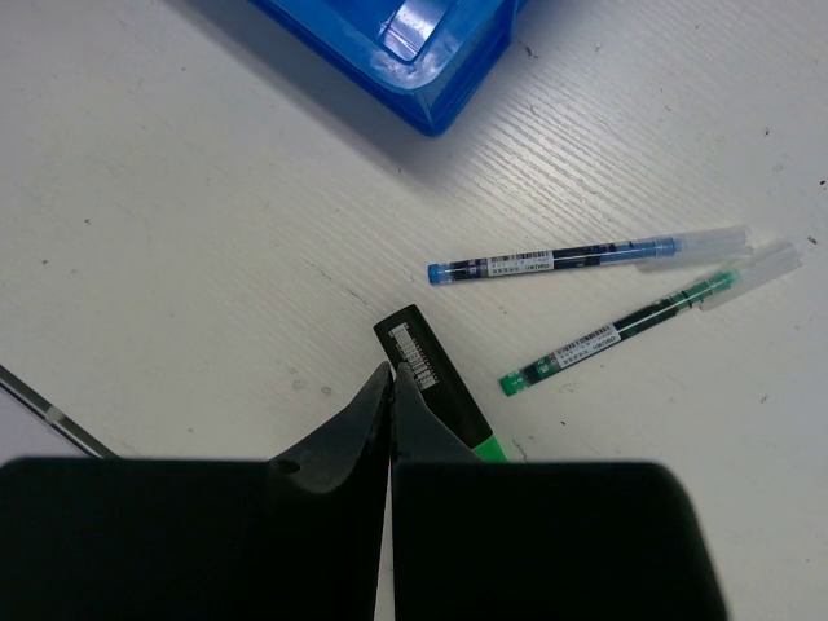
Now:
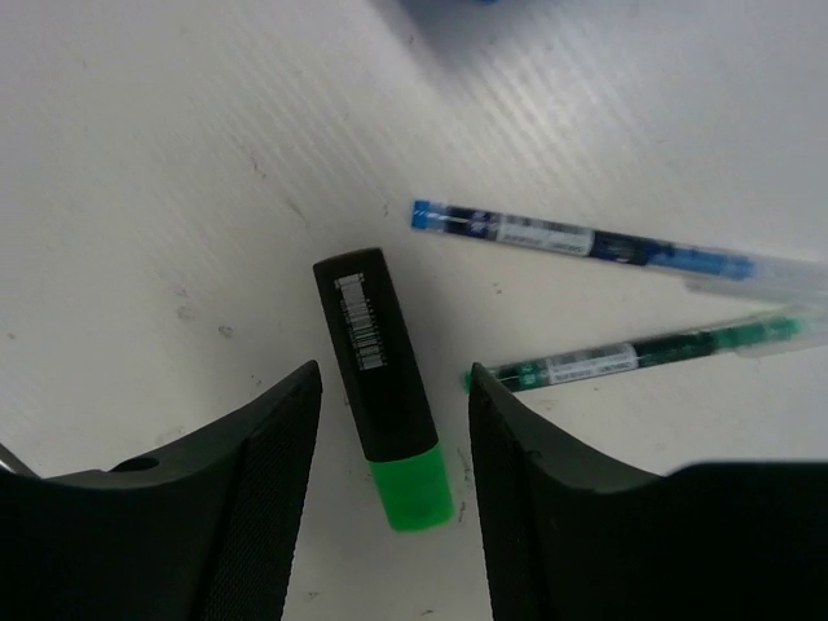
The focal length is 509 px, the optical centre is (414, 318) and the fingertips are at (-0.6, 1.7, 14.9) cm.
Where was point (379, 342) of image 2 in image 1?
[429, 367]
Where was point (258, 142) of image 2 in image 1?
[321, 259]
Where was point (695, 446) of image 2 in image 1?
[700, 394]
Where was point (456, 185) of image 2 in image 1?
[453, 249]
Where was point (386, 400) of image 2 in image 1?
[444, 408]
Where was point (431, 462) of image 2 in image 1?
[492, 449]
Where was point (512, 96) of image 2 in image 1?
[473, 183]
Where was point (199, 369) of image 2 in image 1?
[313, 423]
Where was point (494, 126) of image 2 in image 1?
[467, 204]
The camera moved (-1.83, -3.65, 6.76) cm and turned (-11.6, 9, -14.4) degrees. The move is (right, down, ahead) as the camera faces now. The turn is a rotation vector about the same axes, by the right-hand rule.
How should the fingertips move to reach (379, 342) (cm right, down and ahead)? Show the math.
In image 1: (429, 367)
Lens distortion: small
With the camera's turn undone = (429, 367) rotated by (11.6, -9, 14.4) degrees = (349, 257)
Shift in y = 257 - 342 = -85 px
Pixels from centre = 257 - 318 = -61 px
Depth = (focal length * move down - pixels from centre * move ahead) / shift = (509 * (-3.65) - (-61) * 6.76) / (-85) = (-1857.85 - (-412.36)) / (-85) = -1445.49 / (-85) = 17.0 cm
Right of the camera = (x - centre x) * depth / focal length = (379 - 414) * 17.0 / 509 = -1.2 cm
Down from the camera = (y - centre y) * depth / focal length = (342 - 318) * 17.0 / 509 = 0.8 cm
Offset = (right, down, depth) - fingertips = (-1.2, 0.8, 17.0) - (-0.6, 1.7, 14.9) = (-0.6, -0.9, 2.1) cm
Is that point where the fingertips would close? no
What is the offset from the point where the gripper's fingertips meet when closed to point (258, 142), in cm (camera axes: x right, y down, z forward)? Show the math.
In image 1: (321, 259)
Lens distortion: small
With the camera's turn undone = (321, 259) rotated by (11.6, -9, 14.4) degrees = (262, 112)
Shift in y = 112 - 142 = -30 px
Pixels from centre = 112 - 318 = -206 px
Depth = (focal length * move down - pixels from centre * move ahead) / shift = (509 * (-3.65) - (-206) * 6.76) / (-30) = (-1857.85 - (-1392.56)) / (-30) = -465.29 / (-30) = 15.5 cm
Right of the camera = (x - centre x) * depth / focal length = (258 - 414) * 15.5 / 509 = -4.8 cm
Down from the camera = (y - centre y) * depth / focal length = (142 - 318) * 15.5 / 509 = -5.4 cm
Offset = (right, down, depth) - fingertips = (-4.8, -5.4, 15.5) - (-0.6, 1.7, 14.9) = (-4.2, -7.1, 0.6) cm
Is that point where the fingertips would close? no
